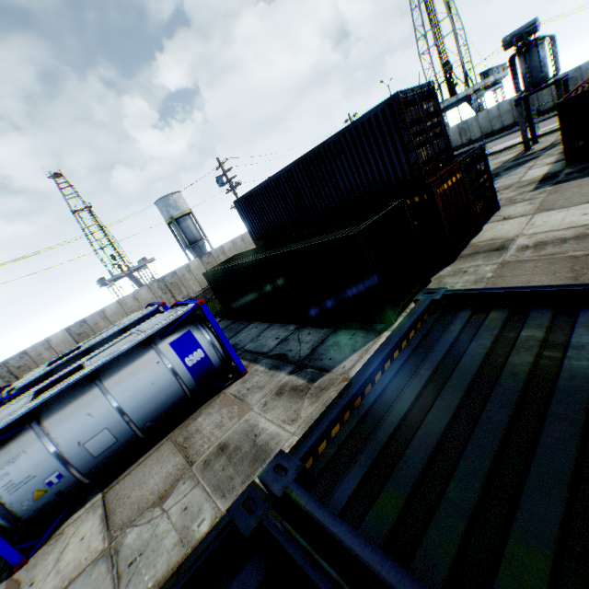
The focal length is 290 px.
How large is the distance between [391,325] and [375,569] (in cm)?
797

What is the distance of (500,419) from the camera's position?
177 centimetres

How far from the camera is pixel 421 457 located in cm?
178

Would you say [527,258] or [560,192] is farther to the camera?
[560,192]

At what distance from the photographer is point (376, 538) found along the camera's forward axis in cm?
150

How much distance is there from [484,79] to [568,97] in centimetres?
3755

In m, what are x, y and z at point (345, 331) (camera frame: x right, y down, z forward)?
(1.69, 1.24, 9.77)

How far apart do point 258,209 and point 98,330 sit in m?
15.1

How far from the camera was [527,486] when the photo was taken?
142cm

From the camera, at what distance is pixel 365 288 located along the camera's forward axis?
29.3ft

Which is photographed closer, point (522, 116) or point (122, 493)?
point (122, 493)

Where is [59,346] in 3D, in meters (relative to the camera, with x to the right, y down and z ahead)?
(-16.29, 3.60, 20.41)

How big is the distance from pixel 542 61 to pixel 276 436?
27674 millimetres

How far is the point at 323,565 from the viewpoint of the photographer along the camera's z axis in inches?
55.4

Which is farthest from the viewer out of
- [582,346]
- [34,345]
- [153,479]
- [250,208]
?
[34,345]

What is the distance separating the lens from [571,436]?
1.52 metres

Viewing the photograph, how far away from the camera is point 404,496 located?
162 centimetres

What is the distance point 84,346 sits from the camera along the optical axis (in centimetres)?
1265

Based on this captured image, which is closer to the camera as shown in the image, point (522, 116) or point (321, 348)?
point (321, 348)

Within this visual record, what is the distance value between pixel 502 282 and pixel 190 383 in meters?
9.60

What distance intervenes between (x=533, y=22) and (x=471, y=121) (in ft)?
80.4

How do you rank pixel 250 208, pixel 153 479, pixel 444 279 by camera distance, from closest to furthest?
1. pixel 153 479
2. pixel 444 279
3. pixel 250 208

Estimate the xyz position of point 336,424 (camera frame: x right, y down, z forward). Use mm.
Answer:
(319, 993, 2246)
